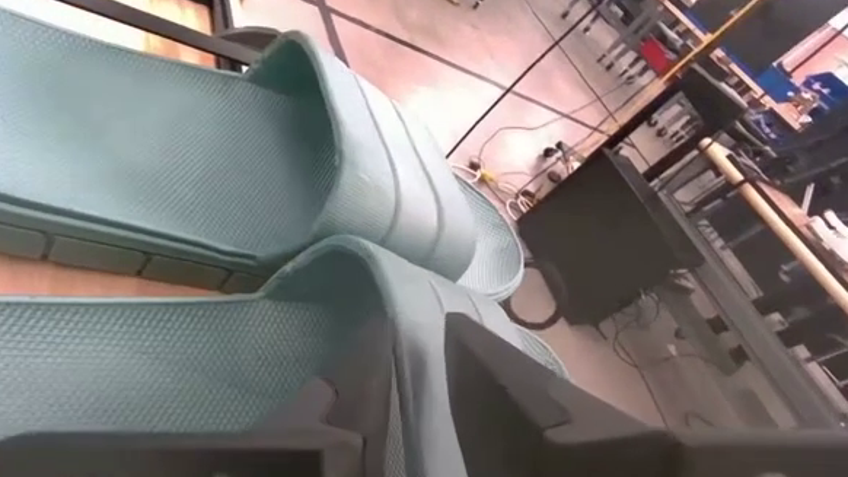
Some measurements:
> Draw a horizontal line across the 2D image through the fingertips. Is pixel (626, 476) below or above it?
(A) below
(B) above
(A) below
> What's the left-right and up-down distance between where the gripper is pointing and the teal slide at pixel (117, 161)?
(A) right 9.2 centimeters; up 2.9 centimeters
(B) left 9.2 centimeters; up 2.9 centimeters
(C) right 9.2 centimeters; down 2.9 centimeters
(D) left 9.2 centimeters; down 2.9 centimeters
(B) left 9.2 centimeters; up 2.9 centimeters
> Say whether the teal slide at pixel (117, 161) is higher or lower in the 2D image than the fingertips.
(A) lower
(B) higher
(B) higher
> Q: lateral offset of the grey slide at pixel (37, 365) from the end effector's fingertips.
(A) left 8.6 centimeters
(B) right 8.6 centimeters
(A) left 8.6 centimeters
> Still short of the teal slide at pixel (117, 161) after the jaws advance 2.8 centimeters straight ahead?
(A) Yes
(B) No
(A) Yes
